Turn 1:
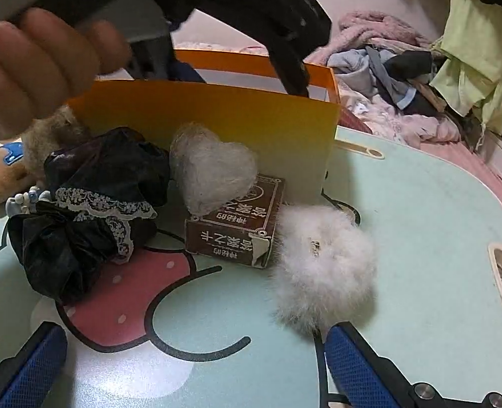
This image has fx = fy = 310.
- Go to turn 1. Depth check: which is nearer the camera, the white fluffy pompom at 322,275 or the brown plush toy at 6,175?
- The white fluffy pompom is closer to the camera.
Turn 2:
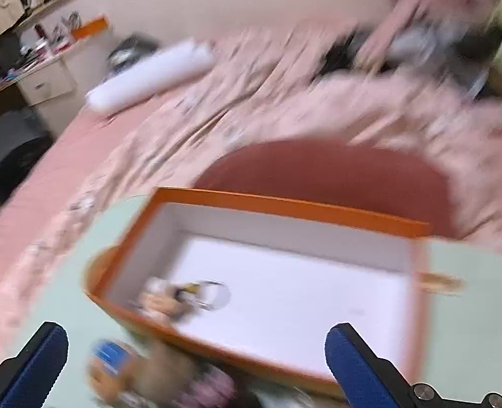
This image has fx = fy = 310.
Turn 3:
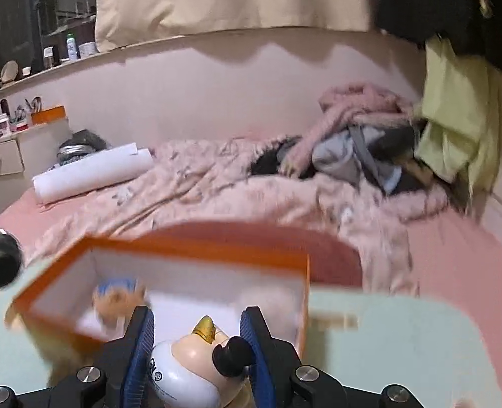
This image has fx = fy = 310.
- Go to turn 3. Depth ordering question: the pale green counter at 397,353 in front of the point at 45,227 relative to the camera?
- yes
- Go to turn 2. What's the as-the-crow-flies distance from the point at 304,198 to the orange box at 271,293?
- My estimate is 112 millimeters.
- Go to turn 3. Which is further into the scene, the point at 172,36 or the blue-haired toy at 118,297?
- The point at 172,36 is further.
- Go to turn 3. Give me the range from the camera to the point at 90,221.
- That's 737 millimeters.
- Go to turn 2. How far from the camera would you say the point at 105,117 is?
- Roughly 1067 millimeters.
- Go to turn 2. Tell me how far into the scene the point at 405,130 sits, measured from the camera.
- It's about 518 millimeters away.
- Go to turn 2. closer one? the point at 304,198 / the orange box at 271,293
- the orange box at 271,293
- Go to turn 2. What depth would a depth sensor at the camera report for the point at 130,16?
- The depth is 1240 millimeters.
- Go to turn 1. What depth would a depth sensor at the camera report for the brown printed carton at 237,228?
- That's 134 millimeters.
